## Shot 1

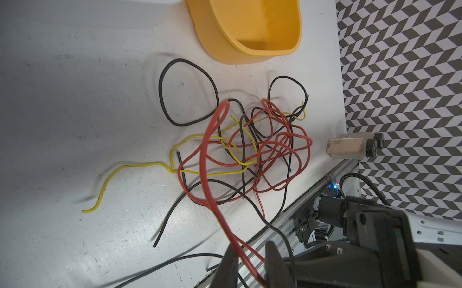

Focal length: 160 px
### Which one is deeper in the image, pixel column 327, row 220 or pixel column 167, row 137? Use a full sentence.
Of pixel column 167, row 137 and pixel column 327, row 220, the one sitting further away is pixel column 327, row 220.

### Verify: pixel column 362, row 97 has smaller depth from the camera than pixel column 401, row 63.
Nope.

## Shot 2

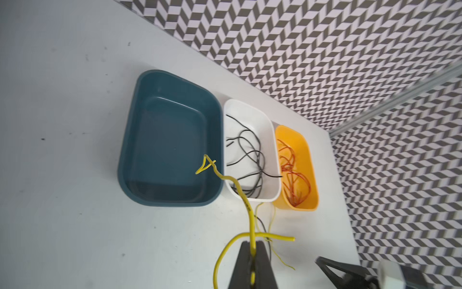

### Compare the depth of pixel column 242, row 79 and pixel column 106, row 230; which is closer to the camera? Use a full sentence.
Of pixel column 242, row 79 and pixel column 106, row 230, the lower depth value goes to pixel column 106, row 230.

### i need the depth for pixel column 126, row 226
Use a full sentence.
Seen from the camera, pixel column 126, row 226 lies at a depth of 265 mm.

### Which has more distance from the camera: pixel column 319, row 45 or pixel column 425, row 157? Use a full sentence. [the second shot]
Of pixel column 425, row 157 and pixel column 319, row 45, the one with the larger depth is pixel column 425, row 157.

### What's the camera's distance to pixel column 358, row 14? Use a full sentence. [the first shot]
The camera is separated from pixel column 358, row 14 by 477 mm.

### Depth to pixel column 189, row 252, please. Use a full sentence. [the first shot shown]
The range from the camera to pixel column 189, row 252 is 222 mm.

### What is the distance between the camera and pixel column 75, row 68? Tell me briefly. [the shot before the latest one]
Pixel column 75, row 68 sits 148 mm from the camera.

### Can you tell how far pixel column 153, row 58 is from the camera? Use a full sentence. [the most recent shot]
Seen from the camera, pixel column 153, row 58 lies at a depth of 423 mm.

